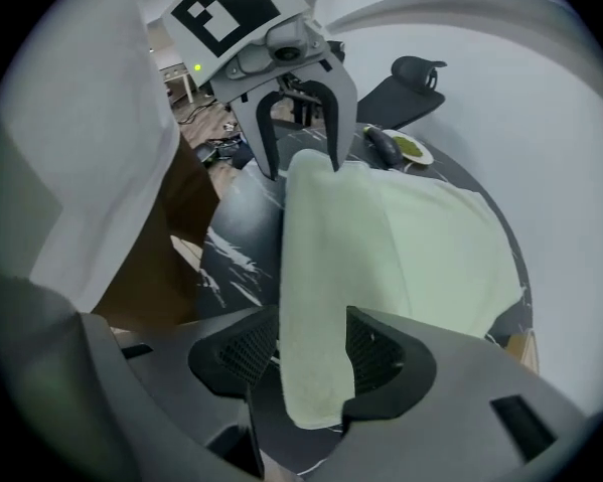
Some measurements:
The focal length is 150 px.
**Question:** what is distance of the spot at (309,316) to the camera
(Unit: cm) No need to be exact.
**Answer:** 14 centimetres

**Question:** what is distance of the spot at (353,297) to the camera
(Unit: cm) No need to be exact.
**Answer:** 15 centimetres

**Question:** what is distance of the spot at (269,155) to the camera
(Unit: cm) No need to be exact.
**Answer:** 14 centimetres

**Question:** what is distance of the spot at (351,357) to the camera
(Unit: cm) No need to be exact.
**Answer:** 8 centimetres

**Question:** what is distance of the spot at (419,305) to the camera
(Unit: cm) No need to be exact.
**Answer:** 15 centimetres

**Question:** what is distance of the spot at (291,135) to the camera
(Unit: cm) No need to be exact.
**Answer:** 29 centimetres

**Question:** Tell me how far it is between the spot at (351,357) and the spot at (291,135). (Unit: cm) No need to be exact.
**Answer:** 37 centimetres

